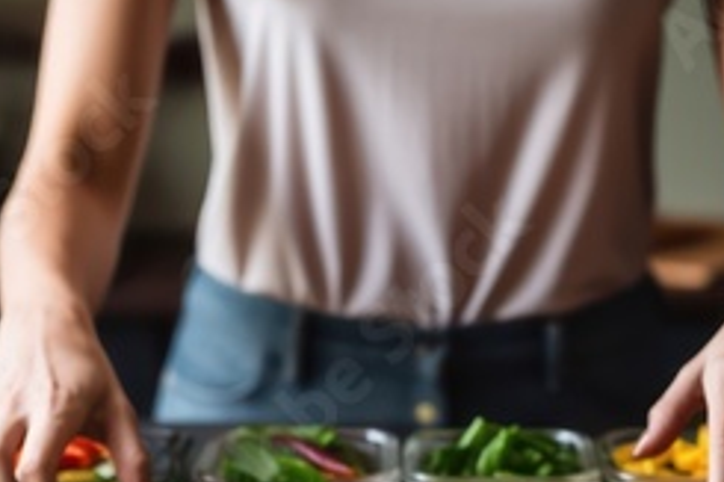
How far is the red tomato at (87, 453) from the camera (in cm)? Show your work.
Edges: (61, 456), (110, 455)
Physical span: about 4.1 cm
Apparent span = sqrt((110 - 61)^2 + (456 - 455)^2) = 49 px
Focal length: about 1850 px
Distance from the camera = focal length * physical span / apparent span = 1850 * 4.1 / 49 = 154.8 cm
